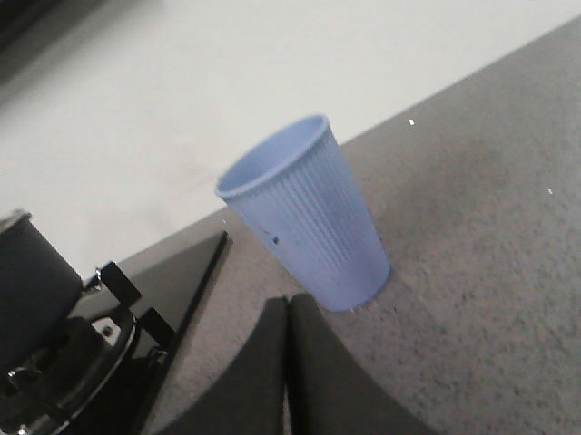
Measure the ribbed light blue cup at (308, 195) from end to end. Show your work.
Real size ≈ 12.8 cm
Endpoints: (259, 143), (386, 278)
Size in pixels = √((386 − 259)² + (278 − 143)²) = 185 px
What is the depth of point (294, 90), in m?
0.549
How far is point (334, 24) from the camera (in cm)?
51.2
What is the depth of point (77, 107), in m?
0.587
